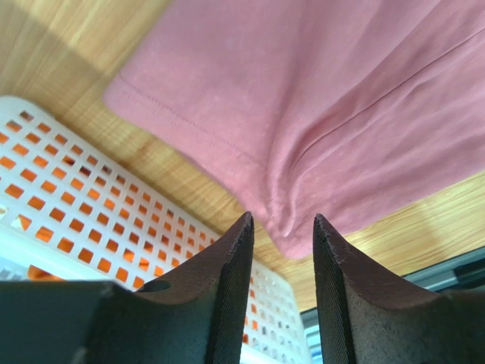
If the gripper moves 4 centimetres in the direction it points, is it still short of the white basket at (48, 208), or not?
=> no
